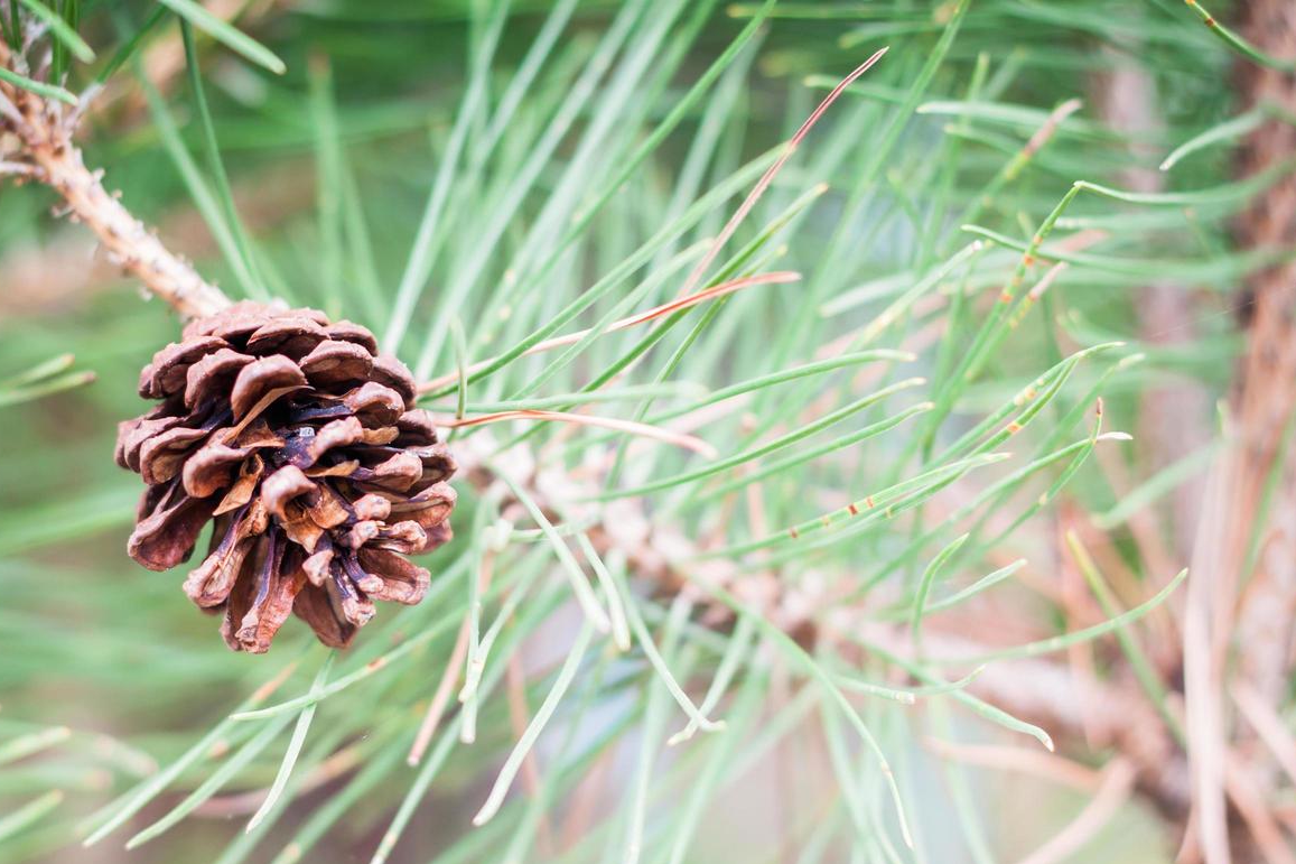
Operator: Would the pine cone at (287, 473) make it through a 11 cm-wide passage?
a. Yes b. No
Robot: a. Yes
Operator: Give me the depth of the pine cone at (287, 473).
a. 19.9 cm b. 5.8 cm c. 10.7 cm
Robot: a. 19.9 cm
